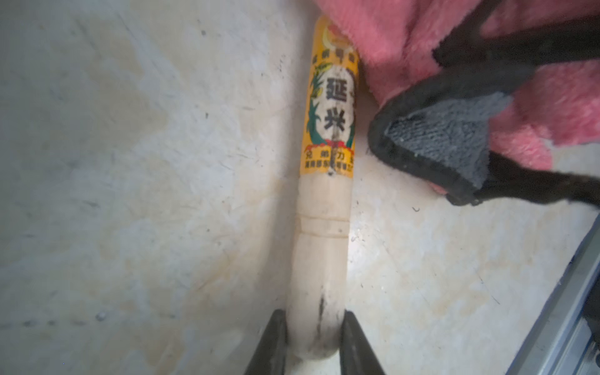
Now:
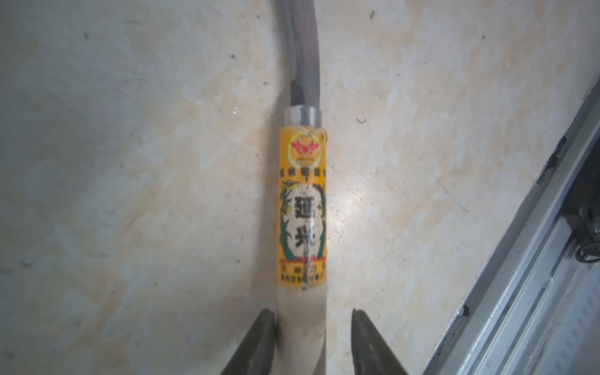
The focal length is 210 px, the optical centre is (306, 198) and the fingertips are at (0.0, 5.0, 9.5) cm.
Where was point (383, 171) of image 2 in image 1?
[430, 257]
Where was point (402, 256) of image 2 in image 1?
[438, 343]
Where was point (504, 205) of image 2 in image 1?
[531, 301]
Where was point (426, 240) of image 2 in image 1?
[461, 329]
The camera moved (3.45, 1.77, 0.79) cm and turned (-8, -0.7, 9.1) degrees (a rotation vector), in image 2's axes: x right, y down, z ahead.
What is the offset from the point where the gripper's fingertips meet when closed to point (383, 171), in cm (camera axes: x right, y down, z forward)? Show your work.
Same point in image 1: (430, 257)
Lens distortion: small
Without the rotation = (430, 257) rotated by (8, 0.7, -9.1) degrees = (436, 207)
Shift in x = 436 - 383 = 53 px
Pixels from centre = 436 - 306 = 130 px
Depth = (focal length × move right - pixels from centre × move ahead) / shift = (210 × 3.45 - 130 × 0.79) / 53 = (724.5 - 102.7) / 53 = 621.8 / 53 = 11.7 cm
Right of the camera = (x - centre x) × depth / focal length = (383 - 306) × 11.7 / 210 = 4.3 cm
Down from the camera = (y - centre y) × depth / focal length = (171 - 198) × 11.7 / 210 = -1.5 cm
From the fingertips = (right, down, depth) - fingertips = (4.3, -1.5, 11.7) - (0.0, 5.0, 9.5) = (4.3, -6.5, 2.2) cm
Between the fingers? no
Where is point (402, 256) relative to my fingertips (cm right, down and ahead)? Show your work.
Same point in image 1: (438, 343)
Lens distortion: small
Without the rotation = (438, 343) rotated by (8, 0.7, -9.1) degrees = (449, 284)
Shift in x = 449 - 402 = 47 px
Pixels from centre = 449 - 306 = 143 px
Depth = (focal length × move right - pixels from centre × move ahead) / shift = (210 × 3.45 - 143 × 0.79) / 47 = (724.5 - 112.97) / 47 = 611.53 / 47 = 13.0 cm
Right of the camera ≈ 5.9 cm
Down from the camera ≈ 3.4 cm
From the fingertips = (right, down, depth) - fingertips = (5.9, 3.4, 13.0) - (0.0, 5.0, 9.5) = (5.9, -1.6, 3.5) cm
Between the fingers? no
